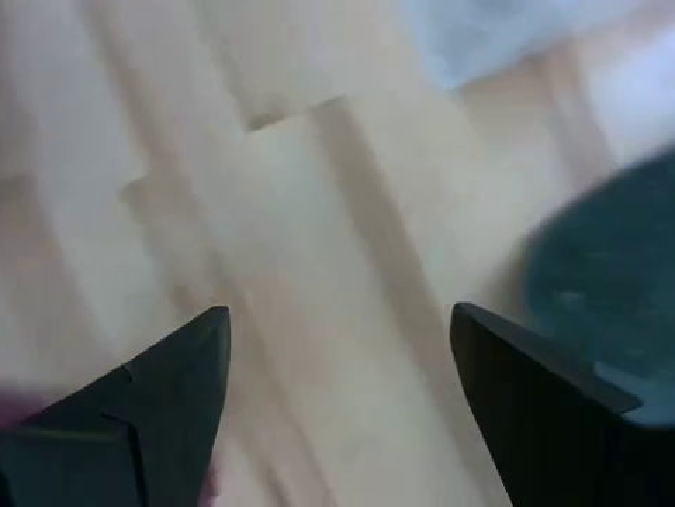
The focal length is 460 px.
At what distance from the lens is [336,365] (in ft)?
0.630

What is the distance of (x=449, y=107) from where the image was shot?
0.653 ft

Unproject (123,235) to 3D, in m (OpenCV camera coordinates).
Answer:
(-0.086, -0.007, 0.179)

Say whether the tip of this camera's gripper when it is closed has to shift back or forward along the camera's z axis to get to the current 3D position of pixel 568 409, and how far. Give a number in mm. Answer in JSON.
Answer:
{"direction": "back", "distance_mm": 41}

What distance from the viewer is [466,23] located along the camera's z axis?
200 millimetres

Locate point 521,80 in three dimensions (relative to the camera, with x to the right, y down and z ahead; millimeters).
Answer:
(79, -75, 204)

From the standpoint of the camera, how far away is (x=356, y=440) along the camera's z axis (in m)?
0.193

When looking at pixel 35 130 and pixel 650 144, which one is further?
pixel 650 144

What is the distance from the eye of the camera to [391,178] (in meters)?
0.195

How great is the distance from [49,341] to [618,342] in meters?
0.216

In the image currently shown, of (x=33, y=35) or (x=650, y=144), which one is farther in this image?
(x=650, y=144)

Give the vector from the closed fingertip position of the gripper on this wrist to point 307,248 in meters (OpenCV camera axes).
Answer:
(-0.016, -0.021, 0.080)

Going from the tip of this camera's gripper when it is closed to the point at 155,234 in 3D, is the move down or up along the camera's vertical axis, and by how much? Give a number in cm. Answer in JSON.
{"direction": "up", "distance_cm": 2.6}

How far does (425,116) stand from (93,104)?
5.37 inches

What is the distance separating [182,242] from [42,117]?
0.074 m

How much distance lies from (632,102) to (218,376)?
0.217 meters

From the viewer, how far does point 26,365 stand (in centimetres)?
17.2

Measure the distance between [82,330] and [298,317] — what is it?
8.7cm

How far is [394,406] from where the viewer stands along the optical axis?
196 millimetres

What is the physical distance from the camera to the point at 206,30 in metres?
0.184

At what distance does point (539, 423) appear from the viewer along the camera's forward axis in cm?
7.6

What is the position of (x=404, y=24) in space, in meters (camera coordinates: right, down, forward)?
(0.028, -0.096, 0.195)

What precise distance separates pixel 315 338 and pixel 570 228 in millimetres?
114

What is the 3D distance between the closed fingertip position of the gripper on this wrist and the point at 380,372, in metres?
0.092
